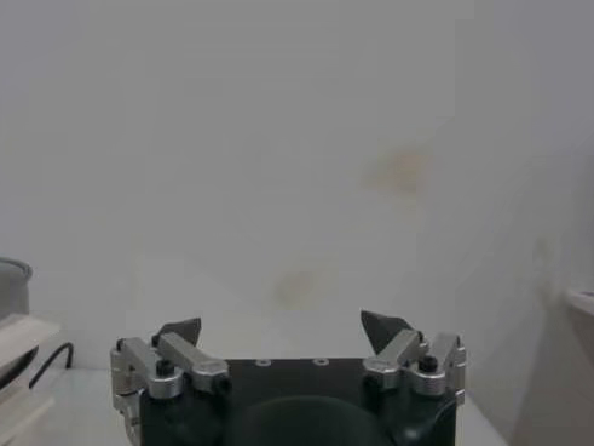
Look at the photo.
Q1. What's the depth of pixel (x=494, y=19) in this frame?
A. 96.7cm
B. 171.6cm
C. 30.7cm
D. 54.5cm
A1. D

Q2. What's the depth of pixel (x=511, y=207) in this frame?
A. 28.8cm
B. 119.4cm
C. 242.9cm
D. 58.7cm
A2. D

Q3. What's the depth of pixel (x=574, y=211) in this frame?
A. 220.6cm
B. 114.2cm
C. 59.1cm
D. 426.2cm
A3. C

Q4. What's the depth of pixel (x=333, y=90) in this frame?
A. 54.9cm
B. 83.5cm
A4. A

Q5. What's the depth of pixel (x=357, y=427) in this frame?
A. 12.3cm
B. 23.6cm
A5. A

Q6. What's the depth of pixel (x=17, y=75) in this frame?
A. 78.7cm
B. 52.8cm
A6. B

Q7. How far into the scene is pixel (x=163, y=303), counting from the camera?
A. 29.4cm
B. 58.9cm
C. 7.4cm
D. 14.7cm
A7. B

